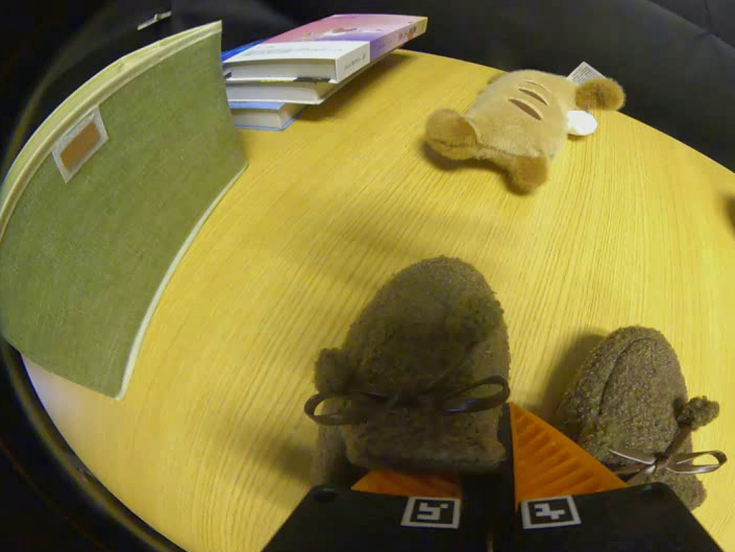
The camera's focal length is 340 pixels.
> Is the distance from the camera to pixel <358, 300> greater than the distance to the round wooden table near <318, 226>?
No
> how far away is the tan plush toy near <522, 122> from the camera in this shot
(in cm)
The depth is 24.2 cm.
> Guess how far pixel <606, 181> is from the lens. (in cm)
About 27.6 cm from the camera.
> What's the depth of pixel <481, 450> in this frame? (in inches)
The depth is 3.6 in.
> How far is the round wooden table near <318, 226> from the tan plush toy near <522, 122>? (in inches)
My estimate is 7.8 in.
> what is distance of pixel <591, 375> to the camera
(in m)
The camera is 0.138 m from pixel <591, 375>.
